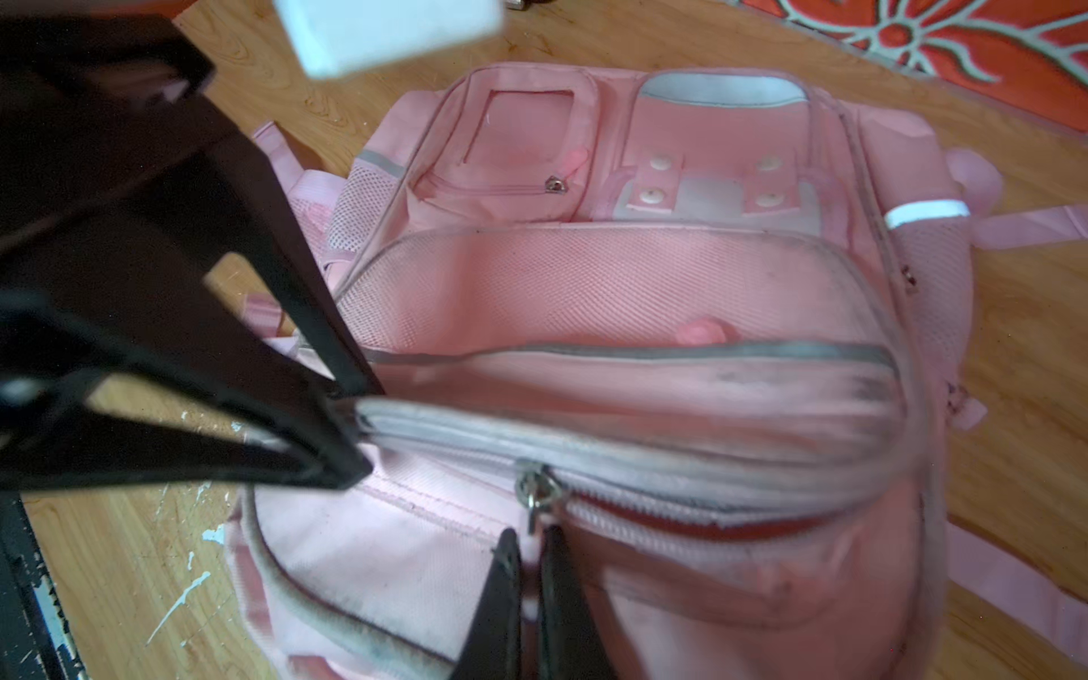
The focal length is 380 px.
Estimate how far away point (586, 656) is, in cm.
5.9
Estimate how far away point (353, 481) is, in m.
0.109
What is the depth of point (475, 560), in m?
0.101
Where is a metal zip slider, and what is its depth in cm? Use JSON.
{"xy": [538, 489], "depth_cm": 9.3}
